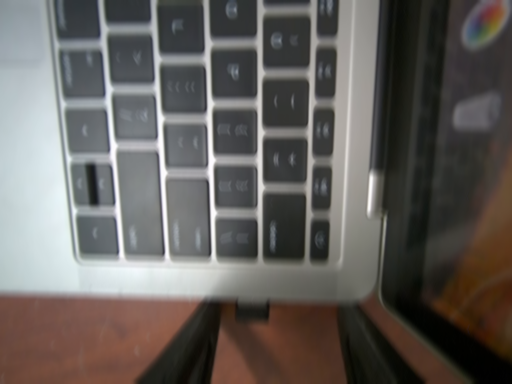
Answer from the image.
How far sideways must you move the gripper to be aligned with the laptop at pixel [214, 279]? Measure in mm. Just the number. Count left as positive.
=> +25
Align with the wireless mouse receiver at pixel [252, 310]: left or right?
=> left
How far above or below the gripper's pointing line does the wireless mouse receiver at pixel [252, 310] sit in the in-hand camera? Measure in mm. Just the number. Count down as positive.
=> -7
